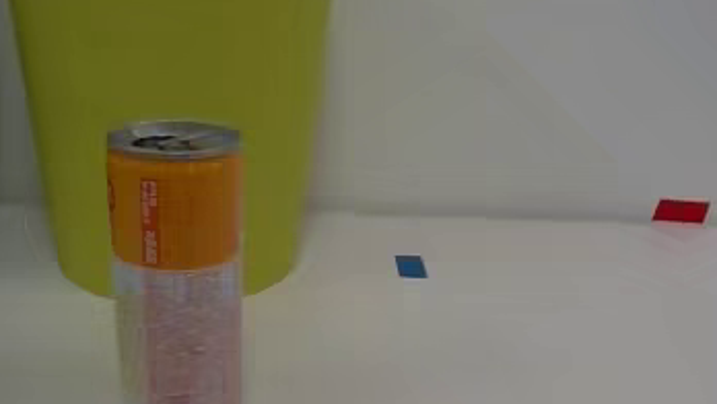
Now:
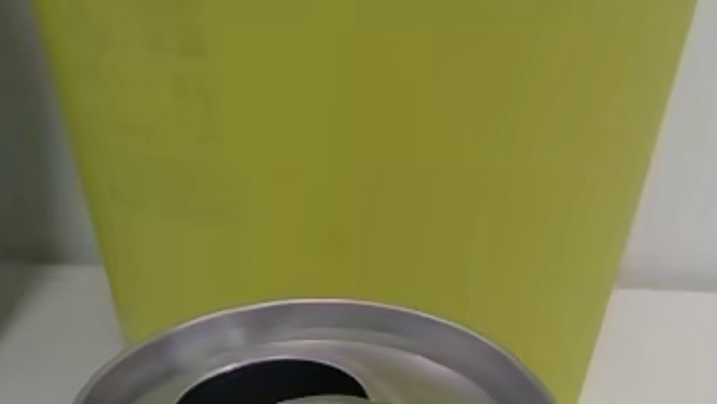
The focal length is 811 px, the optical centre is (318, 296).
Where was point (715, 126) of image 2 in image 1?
[383, 117]
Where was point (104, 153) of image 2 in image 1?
[52, 97]
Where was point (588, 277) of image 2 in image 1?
[286, 166]
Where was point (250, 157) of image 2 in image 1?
[123, 95]
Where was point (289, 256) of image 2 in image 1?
hidden
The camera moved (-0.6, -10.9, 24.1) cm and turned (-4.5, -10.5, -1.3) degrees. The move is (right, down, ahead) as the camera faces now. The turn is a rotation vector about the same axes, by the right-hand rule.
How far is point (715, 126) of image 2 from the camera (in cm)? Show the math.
Same point in image 1: (383, 117)
Lens distortion: small
With the camera's turn undone = (383, 117) rotated by (4.5, 10.5, 1.3) degrees = (545, 45)
Disparity in x = 545 - 715 = -170 px
Pixels from centre = 545 - 318 = 227 px
Depth = (focal length * move right - pixels from centre * move ahead) / disparity = (811 * (-0.6) - 227 * 24.1) / (-170) = (-486.6 - 5470.7) / (-170) = -5957.3 / (-170) = 35.0 cm
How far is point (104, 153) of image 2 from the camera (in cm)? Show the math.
Same point in image 1: (52, 97)
Lens distortion: small
With the camera's turn undone = (52, 97) rotated by (4.5, 10.5, 1.3) degrees = (210, 33)
Disparity in y = 33 - 153 = -120 px
Pixels from centre = 33 - 296 = -263 px
Depth = (focal length * move down - pixels from centre * move ahead) / disparity = (811 * (-10.9) - (-263) * 24.1) / (-120) = (-8839.9 - (-6338.3)) / (-120) = -2501.6 / (-120) = 20.8 cm
